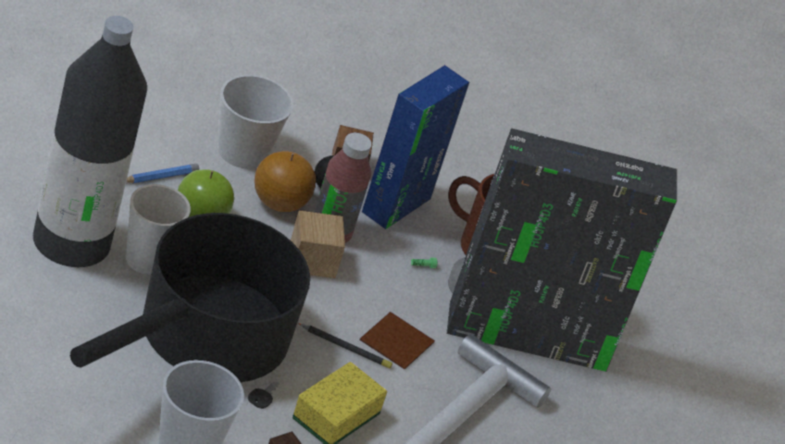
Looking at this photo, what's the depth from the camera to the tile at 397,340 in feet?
The depth is 10.0ft.
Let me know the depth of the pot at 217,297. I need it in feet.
Estimated at 9.9ft.
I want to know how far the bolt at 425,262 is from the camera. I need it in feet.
Roughly 10.3ft.
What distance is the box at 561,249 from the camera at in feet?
I'd estimate 9.8ft.
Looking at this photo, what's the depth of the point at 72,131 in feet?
Around 9.5ft.
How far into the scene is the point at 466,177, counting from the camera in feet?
It's about 10.4ft away.
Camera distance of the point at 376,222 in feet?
Approximately 10.5ft.
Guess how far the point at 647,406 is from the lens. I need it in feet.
10.1ft or so.
